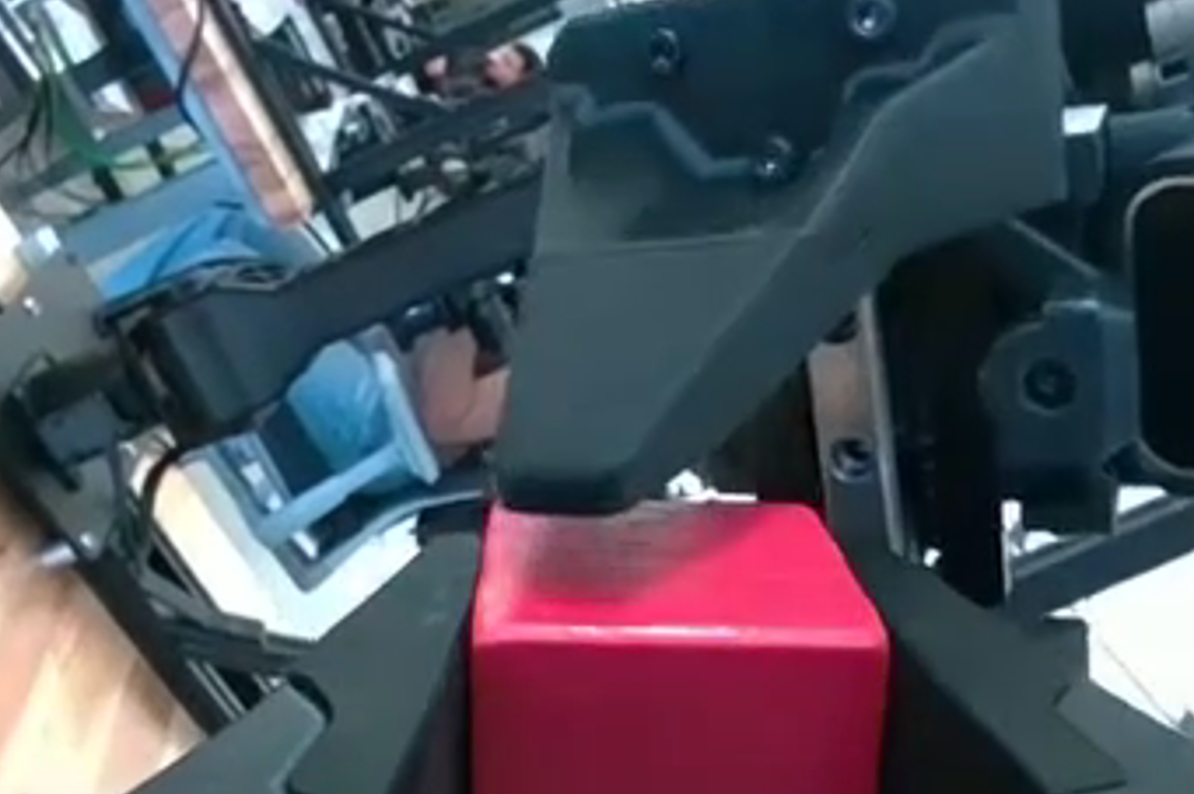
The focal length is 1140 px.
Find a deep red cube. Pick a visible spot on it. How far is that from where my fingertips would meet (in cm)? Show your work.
Where the fingertips would meet: at (651, 597), depth ~ 11.0 cm
Deep red cube: at (674, 718), depth ~ 8.4 cm
Forward = object depth - fingertip depth = 8.4 - 11.0 = -2.6 cm
Right of the fingertips ~ -0.1 cm
Down from the fingertips ~ 0.5 cm
Distance = sqrt(forward**2 + right**2 + down**2) = sqrt((-2.6)**2 + (-0.1)**2 + 0.5**2) = 2.6 cm
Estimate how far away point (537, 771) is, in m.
0.09
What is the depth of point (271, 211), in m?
1.56
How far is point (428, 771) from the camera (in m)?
0.07
